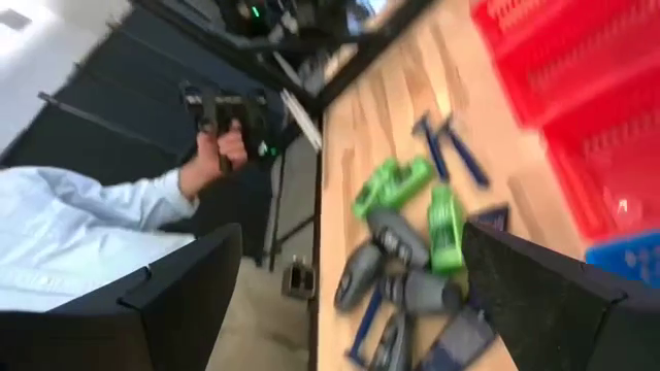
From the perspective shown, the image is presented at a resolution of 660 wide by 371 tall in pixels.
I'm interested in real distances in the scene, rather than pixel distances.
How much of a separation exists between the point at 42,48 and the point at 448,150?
2.456 m

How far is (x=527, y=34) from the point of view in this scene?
0.321 meters

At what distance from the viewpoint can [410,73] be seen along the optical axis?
1.863 ft

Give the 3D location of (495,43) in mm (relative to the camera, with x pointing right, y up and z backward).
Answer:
(174, 145, -345)

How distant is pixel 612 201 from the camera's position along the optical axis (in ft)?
0.850

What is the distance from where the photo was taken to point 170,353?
67mm

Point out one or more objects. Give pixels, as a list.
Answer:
- dark controller (229,111)

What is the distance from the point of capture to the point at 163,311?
0.210 ft

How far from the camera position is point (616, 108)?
255 millimetres

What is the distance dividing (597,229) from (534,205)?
84mm

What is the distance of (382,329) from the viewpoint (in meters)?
0.412

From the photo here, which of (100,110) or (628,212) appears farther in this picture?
(100,110)

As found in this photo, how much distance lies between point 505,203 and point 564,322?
11.83 inches

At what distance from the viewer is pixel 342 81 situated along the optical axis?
740 mm

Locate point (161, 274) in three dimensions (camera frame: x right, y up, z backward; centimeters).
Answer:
(-3.5, -1.9, -7.1)

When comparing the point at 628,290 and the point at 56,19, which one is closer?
the point at 628,290

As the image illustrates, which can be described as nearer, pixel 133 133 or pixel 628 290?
pixel 628 290

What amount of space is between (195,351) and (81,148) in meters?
1.823
